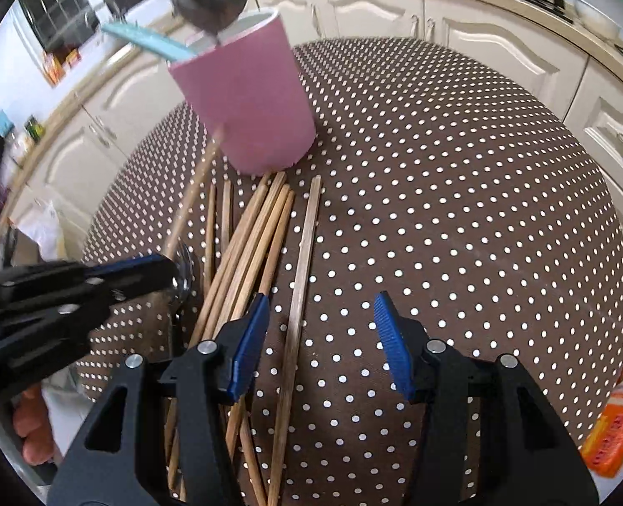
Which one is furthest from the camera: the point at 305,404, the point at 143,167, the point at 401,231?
the point at 143,167

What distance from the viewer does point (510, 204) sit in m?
0.132

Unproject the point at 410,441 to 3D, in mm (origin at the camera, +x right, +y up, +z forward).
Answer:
(48, -98, 98)

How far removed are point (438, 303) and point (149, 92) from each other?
114.9 cm

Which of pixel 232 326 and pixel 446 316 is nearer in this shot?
pixel 232 326

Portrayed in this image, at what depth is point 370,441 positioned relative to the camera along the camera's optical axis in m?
0.103

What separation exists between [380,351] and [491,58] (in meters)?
0.644

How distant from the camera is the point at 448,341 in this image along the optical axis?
0.114m

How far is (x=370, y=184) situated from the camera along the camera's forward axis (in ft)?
0.529

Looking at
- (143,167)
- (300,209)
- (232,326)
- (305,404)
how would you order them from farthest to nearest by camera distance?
(143,167)
(300,209)
(305,404)
(232,326)

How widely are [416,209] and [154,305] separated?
0.194 metres

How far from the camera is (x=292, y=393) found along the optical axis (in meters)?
0.122

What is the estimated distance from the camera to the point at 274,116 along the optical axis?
0.464ft

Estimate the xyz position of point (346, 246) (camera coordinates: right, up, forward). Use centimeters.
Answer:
(2.0, 0.4, 14.9)

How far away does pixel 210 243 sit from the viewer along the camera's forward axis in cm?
16.6

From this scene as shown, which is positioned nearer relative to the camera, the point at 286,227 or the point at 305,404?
the point at 305,404

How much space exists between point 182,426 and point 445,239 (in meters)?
0.150

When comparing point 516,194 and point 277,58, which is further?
point 516,194

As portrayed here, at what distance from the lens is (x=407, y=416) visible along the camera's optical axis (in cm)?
10.5

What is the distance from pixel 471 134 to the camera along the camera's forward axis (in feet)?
0.521

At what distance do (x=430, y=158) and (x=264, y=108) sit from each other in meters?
0.118

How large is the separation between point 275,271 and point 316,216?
0.042 meters

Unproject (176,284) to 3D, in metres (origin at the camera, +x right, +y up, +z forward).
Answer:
(-0.089, -0.022, 0.152)
